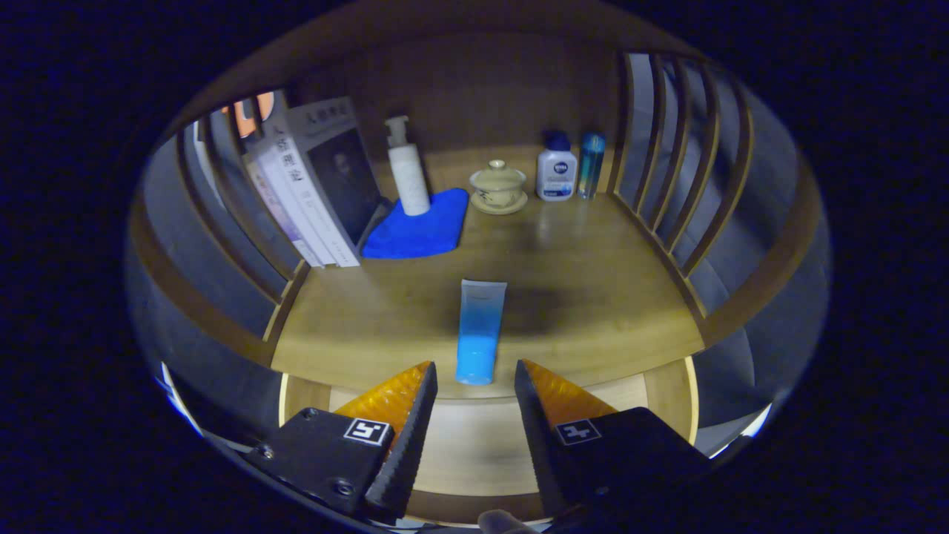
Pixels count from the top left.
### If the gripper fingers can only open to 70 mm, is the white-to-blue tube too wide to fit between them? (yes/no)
No.

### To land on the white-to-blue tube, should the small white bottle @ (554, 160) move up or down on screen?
Down.

